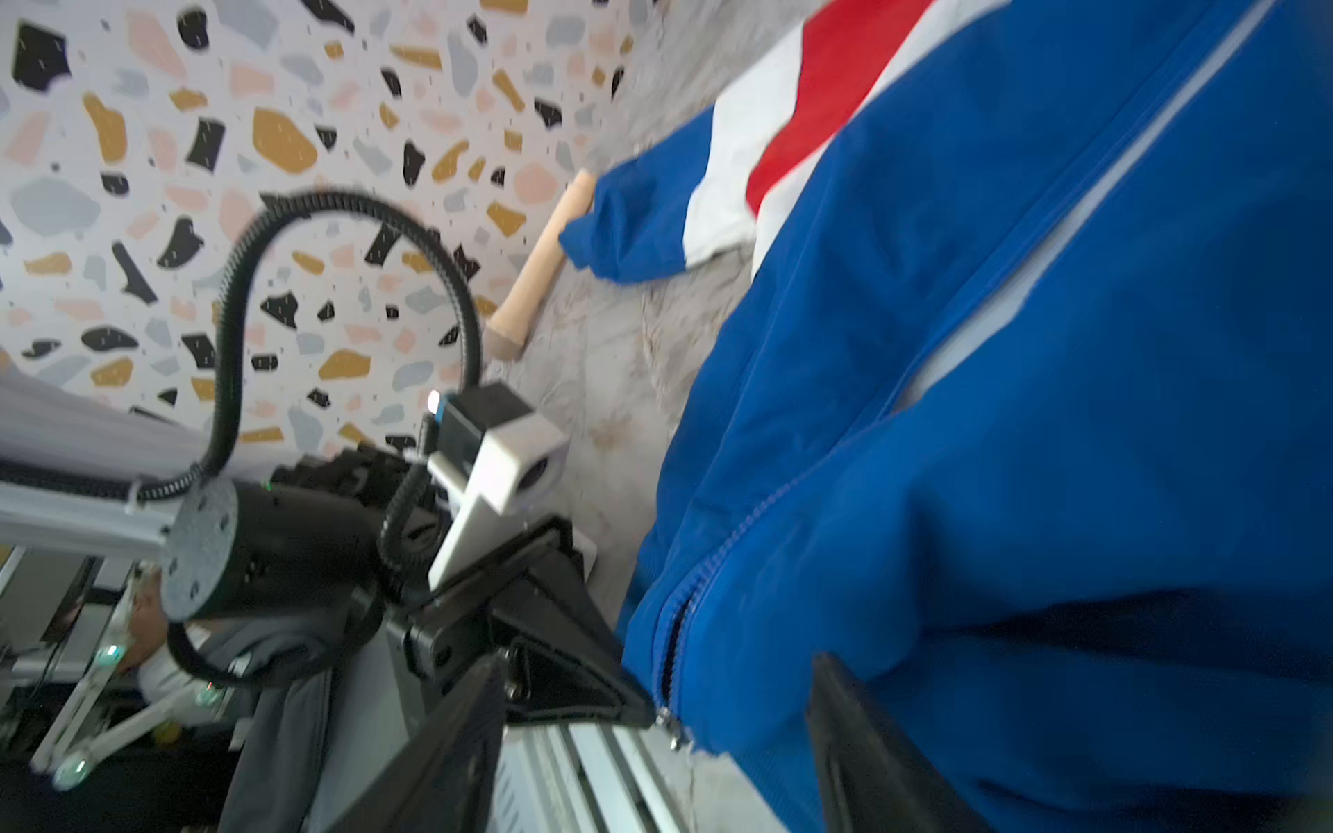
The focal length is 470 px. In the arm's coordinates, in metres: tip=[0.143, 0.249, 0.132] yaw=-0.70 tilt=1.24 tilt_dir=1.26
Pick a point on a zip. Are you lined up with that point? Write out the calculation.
Zip: at (687, 597)
Going straight down, the gripper lands at: (840, 701)
Gap right in the image: about -0.045 m
Gap up in the image: about 0.033 m
Image right, in the arm's axes = (cos(yaw), sin(yaw)) = (cos(-0.70), sin(-0.70)) = (0.765, -0.644)
Image up, in the arm's axes = (-sin(yaw), cos(yaw)) = (0.644, 0.765)
Move = gap right * image right + gap up * image up = -0.045 * (0.765, -0.644) + 0.033 * (0.644, 0.765) = (-0.013, 0.054) m
Target = tip + move = (0.143, 0.249) + (-0.013, 0.054) = (0.130, 0.303) m
Distance to move = sqrt((-0.013)^2 + 0.054^2) = 0.056 m
Lined up (within 0.02 m)? 0.056 >= 0.02, so no
